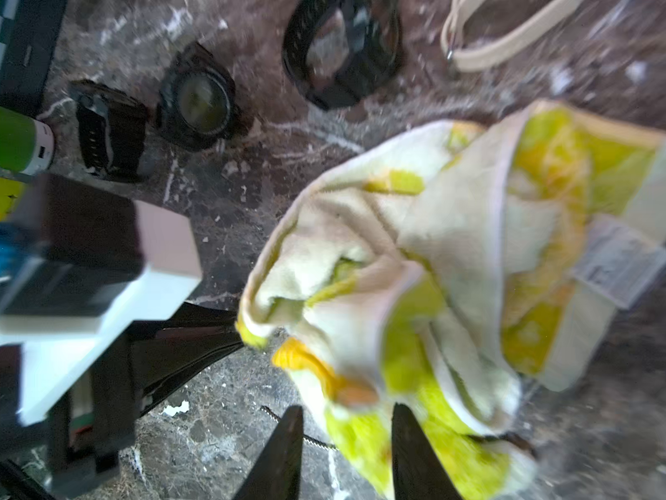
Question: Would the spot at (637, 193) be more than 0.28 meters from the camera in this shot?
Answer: no

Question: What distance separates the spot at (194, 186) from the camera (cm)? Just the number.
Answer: 25.0

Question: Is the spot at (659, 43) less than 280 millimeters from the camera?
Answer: yes

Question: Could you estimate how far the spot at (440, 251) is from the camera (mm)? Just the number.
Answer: 128

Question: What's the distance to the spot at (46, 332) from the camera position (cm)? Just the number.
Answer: 8.6

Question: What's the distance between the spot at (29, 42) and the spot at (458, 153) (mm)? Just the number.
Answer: 501

